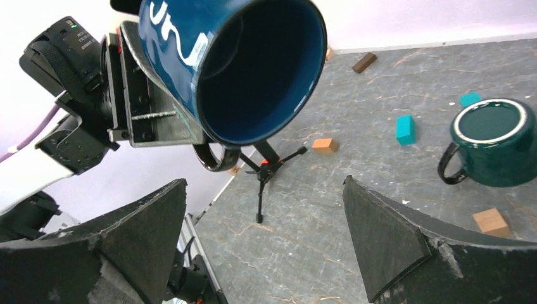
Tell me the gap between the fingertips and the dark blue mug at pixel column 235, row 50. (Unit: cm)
I estimate 11.5 centimeters.
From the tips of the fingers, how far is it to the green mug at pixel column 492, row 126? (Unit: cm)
About 32.5 centimeters straight-line.
